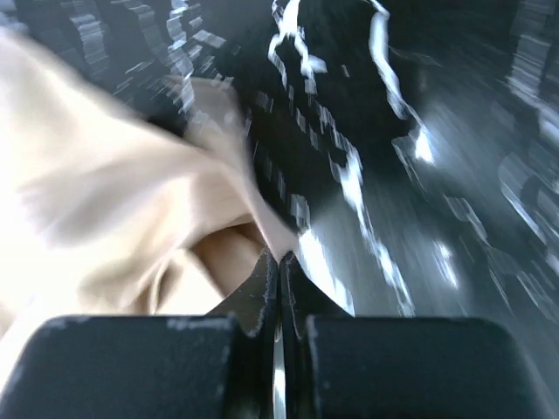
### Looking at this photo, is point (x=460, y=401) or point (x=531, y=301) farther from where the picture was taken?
point (x=531, y=301)

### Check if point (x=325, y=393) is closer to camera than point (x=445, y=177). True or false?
true

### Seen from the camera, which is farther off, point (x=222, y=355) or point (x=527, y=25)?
point (x=527, y=25)

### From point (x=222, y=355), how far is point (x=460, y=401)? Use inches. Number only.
0.9

